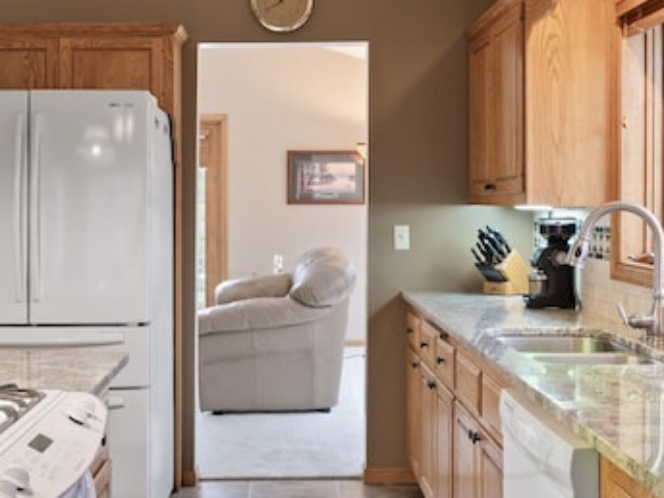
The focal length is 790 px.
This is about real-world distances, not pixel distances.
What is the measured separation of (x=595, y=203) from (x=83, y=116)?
6.51 feet

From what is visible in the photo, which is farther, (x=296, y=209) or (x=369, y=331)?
(x=296, y=209)

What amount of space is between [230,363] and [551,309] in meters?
2.31

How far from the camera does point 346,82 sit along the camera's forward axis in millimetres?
7601

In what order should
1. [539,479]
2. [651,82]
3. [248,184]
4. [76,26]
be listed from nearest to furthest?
1. [539,479]
2. [651,82]
3. [76,26]
4. [248,184]

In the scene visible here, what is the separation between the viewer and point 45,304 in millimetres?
3097

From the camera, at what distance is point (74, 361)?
222 cm

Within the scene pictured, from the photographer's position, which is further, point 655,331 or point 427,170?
point 427,170

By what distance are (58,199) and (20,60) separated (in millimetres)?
879

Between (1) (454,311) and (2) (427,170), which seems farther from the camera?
(2) (427,170)

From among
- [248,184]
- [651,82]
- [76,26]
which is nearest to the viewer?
[651,82]

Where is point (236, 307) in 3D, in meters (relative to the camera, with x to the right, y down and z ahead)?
(-0.59, 0.36, 4.86)

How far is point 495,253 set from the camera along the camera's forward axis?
3762 mm

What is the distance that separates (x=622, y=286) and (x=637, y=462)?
1673 millimetres

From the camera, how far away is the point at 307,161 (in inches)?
298

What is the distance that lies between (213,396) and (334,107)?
3573mm

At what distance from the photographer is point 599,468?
1575mm

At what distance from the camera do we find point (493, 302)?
3.49m

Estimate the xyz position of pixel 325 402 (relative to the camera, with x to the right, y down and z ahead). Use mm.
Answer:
(-48, 967, 5110)

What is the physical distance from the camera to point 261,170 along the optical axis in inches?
297

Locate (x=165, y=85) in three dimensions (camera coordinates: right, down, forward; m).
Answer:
(-0.77, -0.75, 3.57)

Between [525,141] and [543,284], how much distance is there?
602mm

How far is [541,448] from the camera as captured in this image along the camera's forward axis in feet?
5.70
